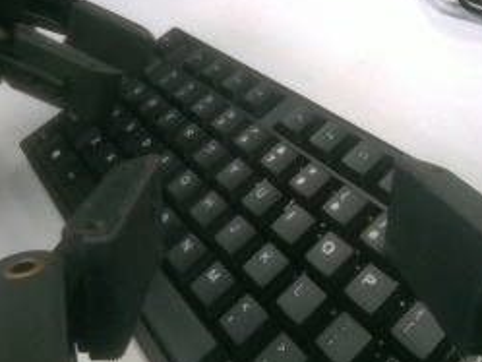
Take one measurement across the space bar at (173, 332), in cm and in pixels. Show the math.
Real size ≈ 1.6 cm
Endpoints: (159, 344), (194, 316)
Size in the image = √((194 − 159)² + (344 − 316)²) = 45 px
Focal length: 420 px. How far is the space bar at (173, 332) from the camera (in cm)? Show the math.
Depth = focal length × real size / size in the image = 420 × 1.6 / 45 = 14.9 cm
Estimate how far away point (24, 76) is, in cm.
16.1
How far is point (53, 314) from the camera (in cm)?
5.6
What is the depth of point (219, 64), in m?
0.242
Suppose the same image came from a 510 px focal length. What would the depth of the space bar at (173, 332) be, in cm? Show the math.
Depth = focal length × real size / size in the image = 510 × 1.6 / 45 = 18.1 cm
